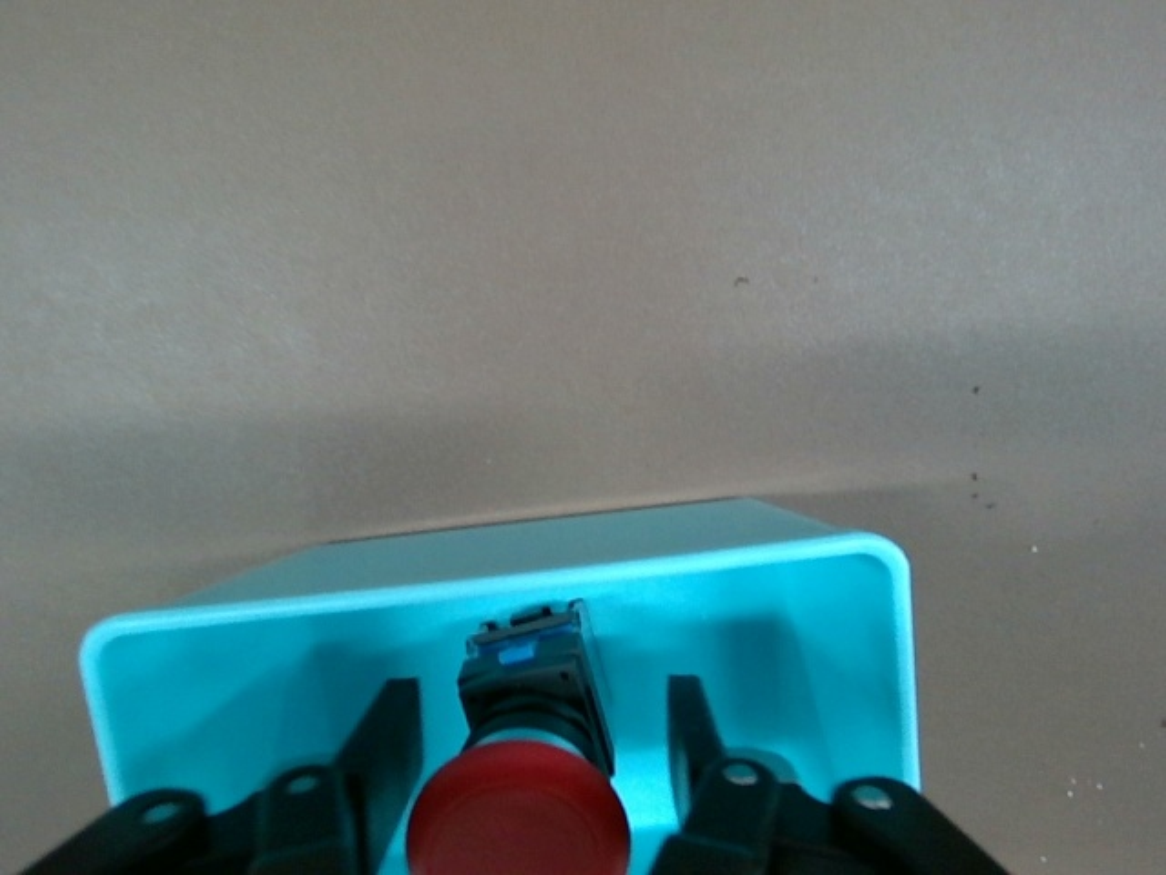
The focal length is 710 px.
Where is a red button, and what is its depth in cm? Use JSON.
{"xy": [512, 806], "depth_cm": 11.2}
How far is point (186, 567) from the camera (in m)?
0.19
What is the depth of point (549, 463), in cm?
18.7
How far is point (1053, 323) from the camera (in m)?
0.18
